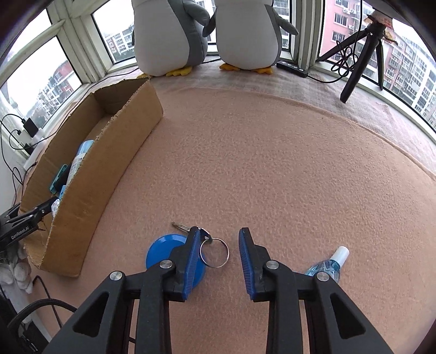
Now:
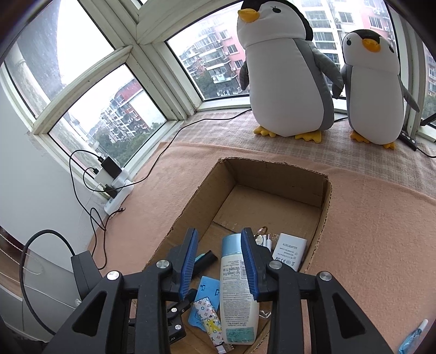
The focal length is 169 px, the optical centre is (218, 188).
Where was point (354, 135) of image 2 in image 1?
[224, 66]
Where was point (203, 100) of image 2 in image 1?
[114, 63]
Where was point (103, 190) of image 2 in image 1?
[23, 147]
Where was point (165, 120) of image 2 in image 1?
[81, 84]
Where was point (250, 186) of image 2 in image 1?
[113, 112]
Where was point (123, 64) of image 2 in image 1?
[54, 37]
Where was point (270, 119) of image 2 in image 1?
[145, 62]
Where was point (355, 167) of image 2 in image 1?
[212, 85]
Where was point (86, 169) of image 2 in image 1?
[11, 132]
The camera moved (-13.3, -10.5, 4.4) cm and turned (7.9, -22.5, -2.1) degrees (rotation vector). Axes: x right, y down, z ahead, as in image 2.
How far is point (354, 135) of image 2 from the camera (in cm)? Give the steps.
In image 1: (224, 66)
Lens distortion: too large to triangulate
Depth ~ 23.3 cm
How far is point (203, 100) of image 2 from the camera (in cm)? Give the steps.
In image 1: (114, 63)
Lens distortion: too large to triangulate
Depth ~ 57.6 cm
